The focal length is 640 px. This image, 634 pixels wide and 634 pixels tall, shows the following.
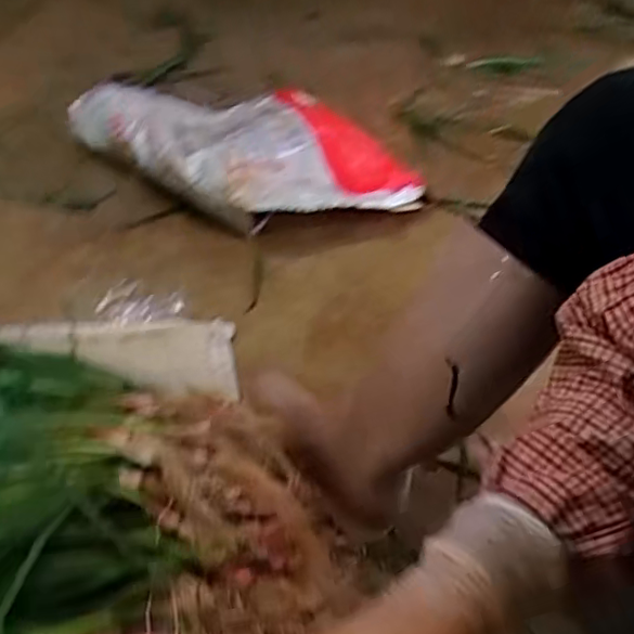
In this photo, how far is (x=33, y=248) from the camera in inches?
42.38

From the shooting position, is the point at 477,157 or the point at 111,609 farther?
the point at 477,157

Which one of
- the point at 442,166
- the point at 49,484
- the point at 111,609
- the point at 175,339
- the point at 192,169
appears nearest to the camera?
the point at 111,609

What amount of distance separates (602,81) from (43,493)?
0.547 m

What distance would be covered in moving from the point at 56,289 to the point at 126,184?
0.772ft

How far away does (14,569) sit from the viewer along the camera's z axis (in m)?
0.445

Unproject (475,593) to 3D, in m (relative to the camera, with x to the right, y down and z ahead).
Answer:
(0.074, 0.129, 0.295)

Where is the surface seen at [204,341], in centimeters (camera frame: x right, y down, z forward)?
(-15.8, 3.5, 89.0)

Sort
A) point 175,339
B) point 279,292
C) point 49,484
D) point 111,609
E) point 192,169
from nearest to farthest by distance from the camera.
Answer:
1. point 111,609
2. point 49,484
3. point 175,339
4. point 279,292
5. point 192,169

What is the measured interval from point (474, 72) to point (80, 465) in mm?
1909

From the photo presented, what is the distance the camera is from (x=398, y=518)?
0.664 meters

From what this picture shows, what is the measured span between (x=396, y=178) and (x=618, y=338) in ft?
3.007

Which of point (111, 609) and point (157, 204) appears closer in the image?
point (111, 609)

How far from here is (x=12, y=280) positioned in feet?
3.340

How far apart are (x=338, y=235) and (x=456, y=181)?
0.365 metres

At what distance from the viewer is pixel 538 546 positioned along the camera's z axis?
311 mm

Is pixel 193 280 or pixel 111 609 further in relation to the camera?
pixel 193 280

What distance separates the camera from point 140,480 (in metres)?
0.533

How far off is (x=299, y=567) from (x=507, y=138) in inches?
52.05

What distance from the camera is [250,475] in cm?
58.6

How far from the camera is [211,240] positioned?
112.3 centimetres

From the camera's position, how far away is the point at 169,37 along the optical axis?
6.752 ft

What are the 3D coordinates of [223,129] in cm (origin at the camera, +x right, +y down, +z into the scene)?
(-18.4, -36.8, 127.4)
